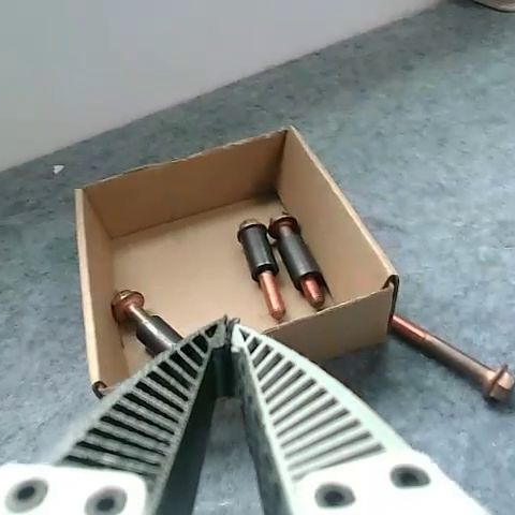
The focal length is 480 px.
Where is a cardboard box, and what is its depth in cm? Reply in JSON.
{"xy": [156, 224], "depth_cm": 35.9}
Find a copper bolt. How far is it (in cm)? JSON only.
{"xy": [497, 381], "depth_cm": 23.6}
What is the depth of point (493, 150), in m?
0.373
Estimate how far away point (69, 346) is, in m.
0.299
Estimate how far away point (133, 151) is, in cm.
43.5
